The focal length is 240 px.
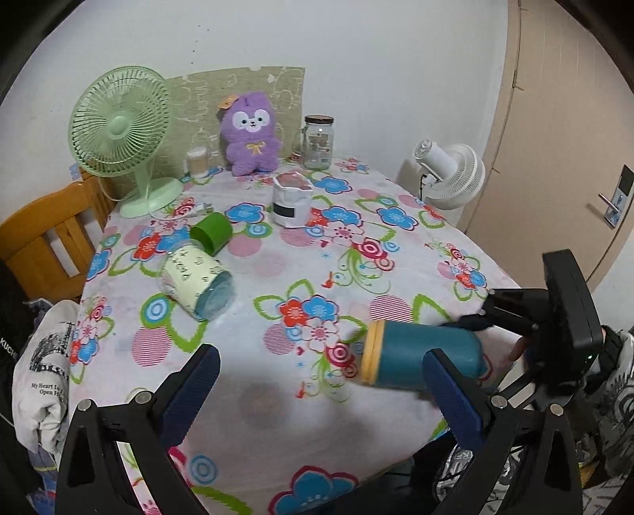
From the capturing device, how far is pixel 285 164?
2.016 ft

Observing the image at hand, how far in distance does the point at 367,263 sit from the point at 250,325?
185 mm

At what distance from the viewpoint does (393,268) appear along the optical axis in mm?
345

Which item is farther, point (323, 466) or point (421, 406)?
point (421, 406)

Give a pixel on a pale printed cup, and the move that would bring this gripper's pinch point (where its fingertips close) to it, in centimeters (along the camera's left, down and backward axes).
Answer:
(196,279), offset (12.4, -3.1, -9.5)

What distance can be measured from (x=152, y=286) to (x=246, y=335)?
0.548 ft

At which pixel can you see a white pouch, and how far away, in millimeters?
(291, 200), 359 millimeters

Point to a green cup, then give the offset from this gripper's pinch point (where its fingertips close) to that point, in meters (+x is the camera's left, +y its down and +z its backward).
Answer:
(212, 234), offset (0.148, -0.093, -0.183)

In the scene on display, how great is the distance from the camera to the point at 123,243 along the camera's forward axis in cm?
34.9

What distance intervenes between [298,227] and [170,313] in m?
0.24

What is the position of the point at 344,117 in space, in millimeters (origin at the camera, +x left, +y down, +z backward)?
(-78, -503, -655)

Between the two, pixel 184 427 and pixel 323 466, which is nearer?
pixel 184 427

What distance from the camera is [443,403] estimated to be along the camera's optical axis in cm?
8.3

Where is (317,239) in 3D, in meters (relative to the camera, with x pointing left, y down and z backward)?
(0.004, -0.059, -0.381)

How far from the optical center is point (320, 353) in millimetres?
245

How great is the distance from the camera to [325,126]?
0.52m

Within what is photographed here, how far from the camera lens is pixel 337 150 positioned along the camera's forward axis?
0.73 meters

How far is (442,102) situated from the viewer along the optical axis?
28.98 inches

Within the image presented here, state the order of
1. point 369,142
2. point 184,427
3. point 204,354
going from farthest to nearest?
point 369,142, point 204,354, point 184,427

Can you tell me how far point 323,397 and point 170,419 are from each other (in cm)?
17.2
